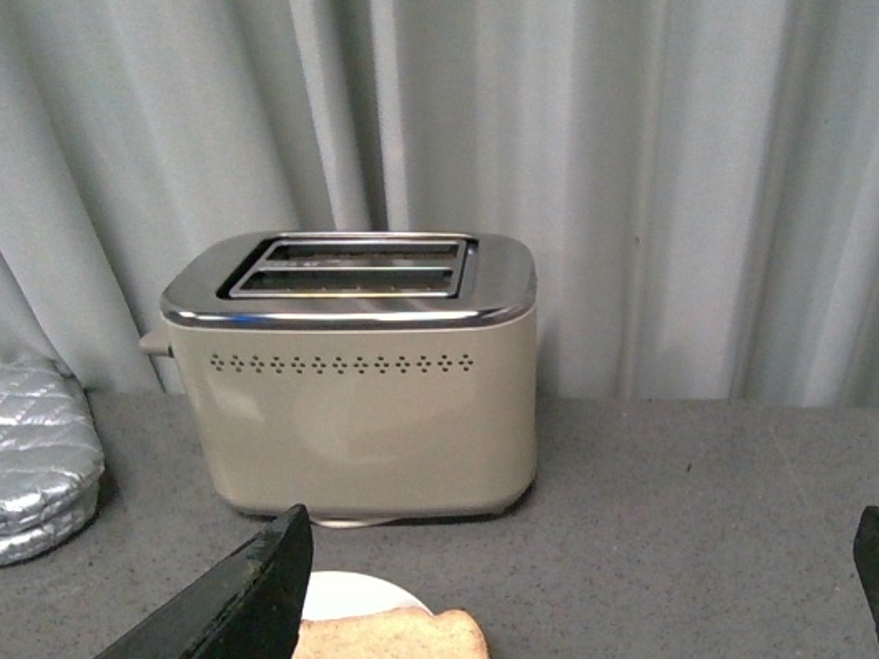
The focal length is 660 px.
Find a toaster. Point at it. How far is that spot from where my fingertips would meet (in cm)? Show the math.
Where the fingertips would meet: pixel (568, 523), depth ≈ 10.0 cm
Toaster: pixel (358, 367), depth ≈ 42.5 cm
Forward = object depth − fingertip depth = 42.5 − 10.0 = 32.5 cm
Right of the fingertips ≈ -10.9 cm
Down from the fingertips ≈ -2.7 cm
Distance = √(forward² + right² + down²) = √(32.5² + (-10.9)² + (-2.7)²) = 34.4 cm
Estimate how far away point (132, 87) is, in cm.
53.6
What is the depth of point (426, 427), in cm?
45.1
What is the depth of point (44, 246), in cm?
58.5
